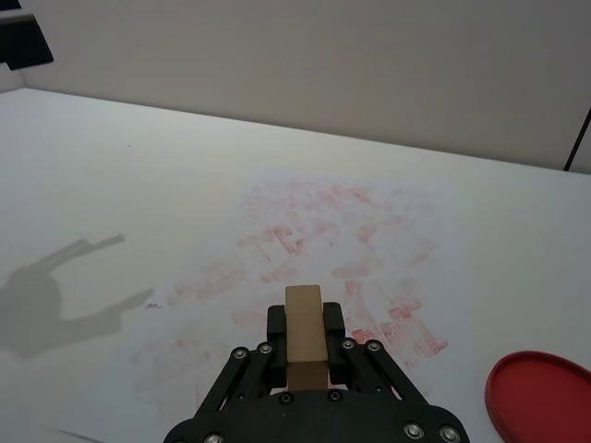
Distance of the small light-tan wooden rectangular stamp at x=304, y=335 from the lens?
0.157m
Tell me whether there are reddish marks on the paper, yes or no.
Yes, the paper has reddish marks on it.
please estimate depth for pixel x=49, y=241
0.311m
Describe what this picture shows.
A black robotic gripper holds a tan rectangular block over a white surface with a sheet of paper covered in reddish smears, with a round red object at the lower right.
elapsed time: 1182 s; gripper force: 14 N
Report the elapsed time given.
1182 s
Is pixel x=283, y=335 nearer than 0.29m to the camera or not? (yes/no)
yes
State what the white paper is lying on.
The paper is lying on a white tabletop.
